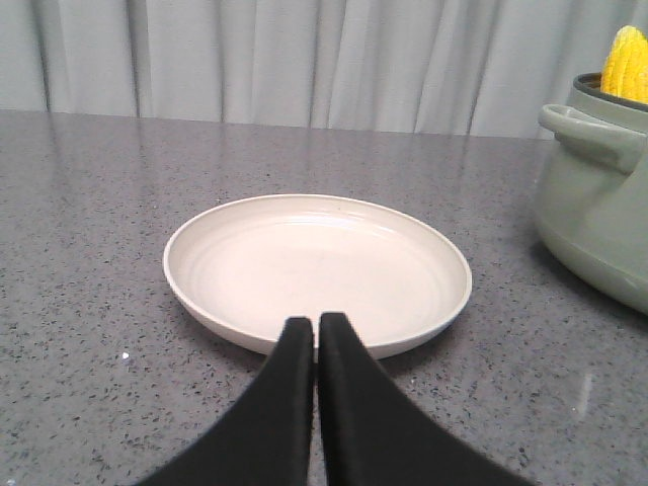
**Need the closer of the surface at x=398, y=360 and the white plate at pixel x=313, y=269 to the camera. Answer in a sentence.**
Measured from the camera, the closer of the surface at x=398, y=360 and the white plate at pixel x=313, y=269 is the surface at x=398, y=360.

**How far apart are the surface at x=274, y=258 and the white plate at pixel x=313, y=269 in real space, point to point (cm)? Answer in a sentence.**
The distance of the surface at x=274, y=258 from the white plate at pixel x=313, y=269 is about 3.0 cm.

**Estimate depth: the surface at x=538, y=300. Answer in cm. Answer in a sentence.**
The distance from the camera to the surface at x=538, y=300 is 34.9 cm.

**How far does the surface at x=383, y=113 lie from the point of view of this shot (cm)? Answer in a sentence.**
The surface at x=383, y=113 appears at a camera distance of 75.0 cm.

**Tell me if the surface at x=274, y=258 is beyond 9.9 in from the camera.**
yes

